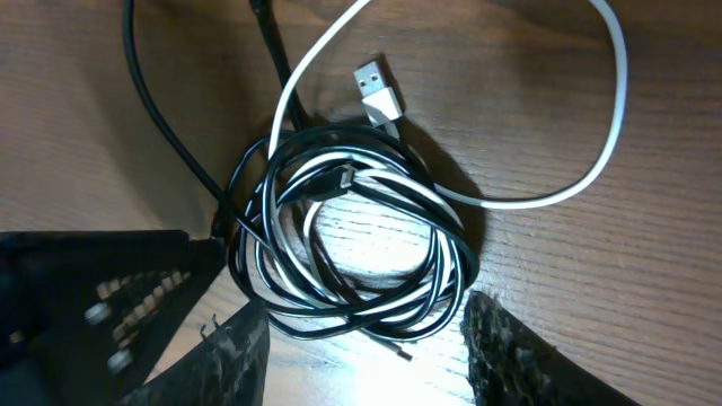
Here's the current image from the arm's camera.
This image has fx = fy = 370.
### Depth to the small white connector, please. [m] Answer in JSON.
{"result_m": 0.157}

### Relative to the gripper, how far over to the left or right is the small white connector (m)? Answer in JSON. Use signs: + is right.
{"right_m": 0.009}

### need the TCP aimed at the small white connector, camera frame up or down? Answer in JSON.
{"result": "up"}

